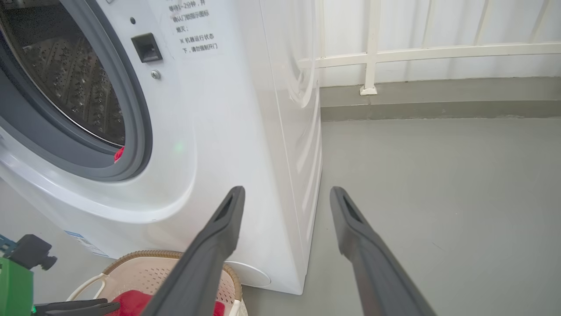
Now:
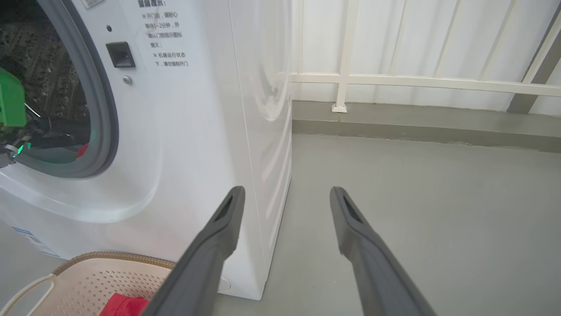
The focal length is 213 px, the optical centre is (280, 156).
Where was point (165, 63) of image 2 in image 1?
[192, 48]
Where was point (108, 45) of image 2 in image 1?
[133, 39]
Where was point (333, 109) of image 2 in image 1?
[361, 91]
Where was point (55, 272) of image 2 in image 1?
[105, 271]
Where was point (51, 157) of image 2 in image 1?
[92, 162]
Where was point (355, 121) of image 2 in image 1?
[387, 102]
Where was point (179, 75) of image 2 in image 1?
[209, 60]
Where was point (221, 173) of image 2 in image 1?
[259, 165]
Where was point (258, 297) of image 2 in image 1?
[300, 292]
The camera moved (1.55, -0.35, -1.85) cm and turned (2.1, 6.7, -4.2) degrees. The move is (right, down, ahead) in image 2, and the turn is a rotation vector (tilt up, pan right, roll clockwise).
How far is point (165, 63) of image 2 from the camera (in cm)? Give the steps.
Match in image 1: (192, 48)
Lens distortion: small
Corrected for the turn = (192, 48) rotated by (-2.1, -6.7, 4.2) degrees = (172, 45)
Parallax in y = 45 - 63 = -18 px
Pixels from centre = 45 - 156 = -111 px
Depth = (focal length · move down - pixels from centre · move ahead) / parallax = (213 · (-0.35) - (-111) · (-1.85)) / (-18) = (-74.55 - 205.35) / (-18) = -279.9 / (-18) = 15.5 cm
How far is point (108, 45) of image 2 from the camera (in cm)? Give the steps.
Match in image 1: (133, 39)
Lens distortion: too large to triangulate
Depth ≈ 17.6 cm
